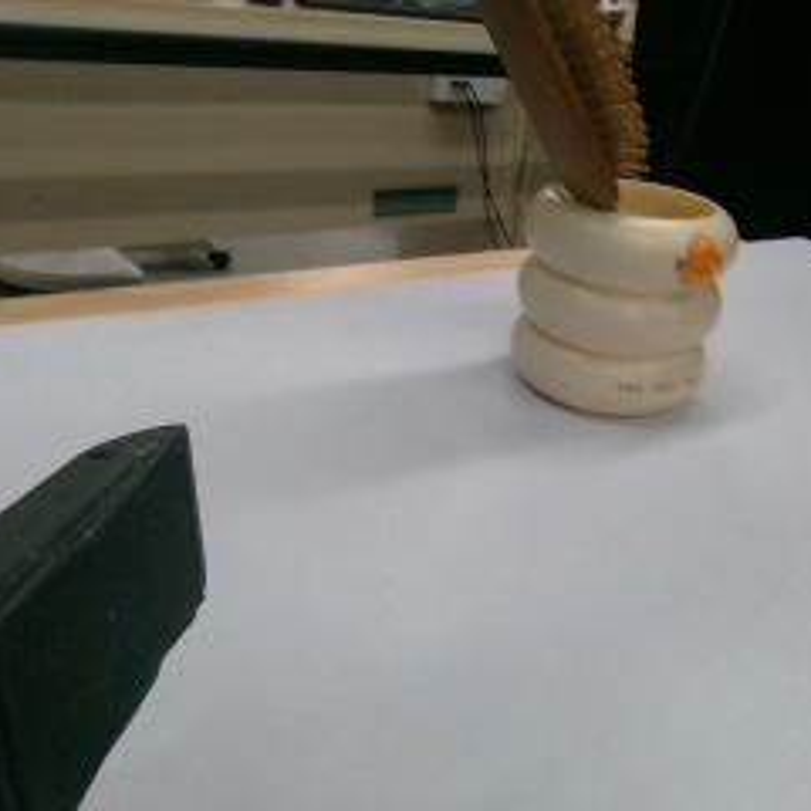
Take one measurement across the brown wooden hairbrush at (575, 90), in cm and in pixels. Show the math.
Physical size ≈ 4.3 cm
Edges: (527, 114), (625, 67)
Size in pixels = √((625 − 527)² + (114 − 67)²) = 109 px
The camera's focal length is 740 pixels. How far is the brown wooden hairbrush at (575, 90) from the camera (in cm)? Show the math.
Depth = focal length × physical size / size in pixels = 740 × 4.3 / 109 = 29.2 cm
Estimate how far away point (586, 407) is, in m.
0.363
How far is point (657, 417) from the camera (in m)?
0.375
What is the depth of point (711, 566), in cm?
27.7
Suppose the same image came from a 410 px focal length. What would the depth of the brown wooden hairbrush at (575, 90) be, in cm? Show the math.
Depth = focal length × physical size / size in pixels = 410 × 4.3 / 109 = 16.2 cm
